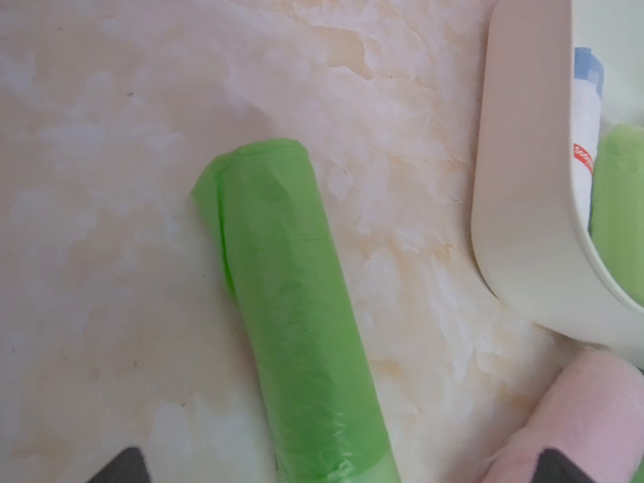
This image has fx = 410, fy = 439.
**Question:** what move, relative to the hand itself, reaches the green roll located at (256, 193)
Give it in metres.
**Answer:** left: 0.031; up: 0.032; forward: 0.081

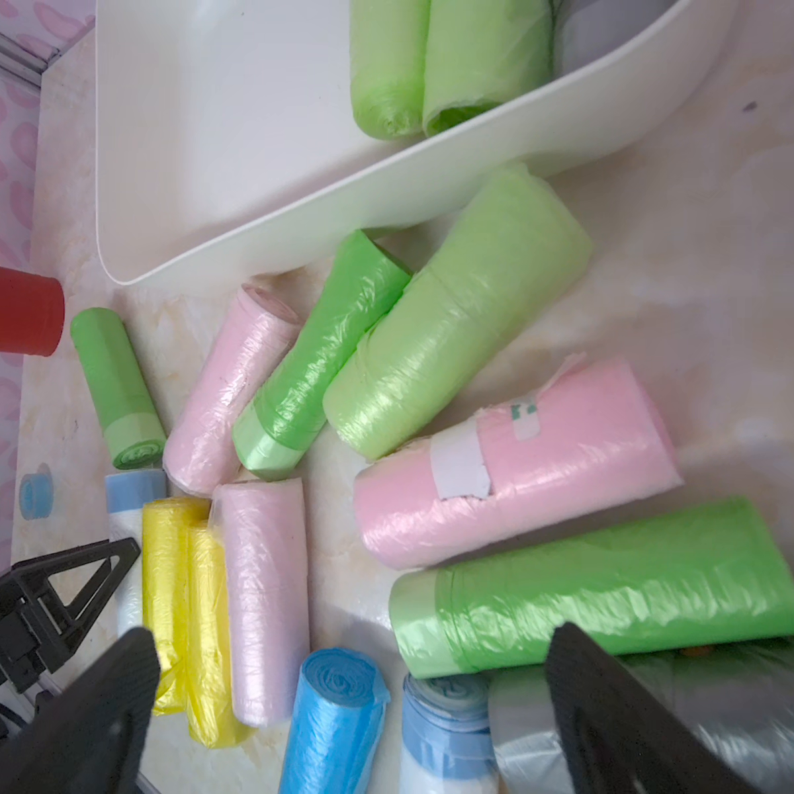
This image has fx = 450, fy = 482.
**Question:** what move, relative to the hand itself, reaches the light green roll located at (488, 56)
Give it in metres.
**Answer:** right: 0.057; up: 0.123; forward: 0.156

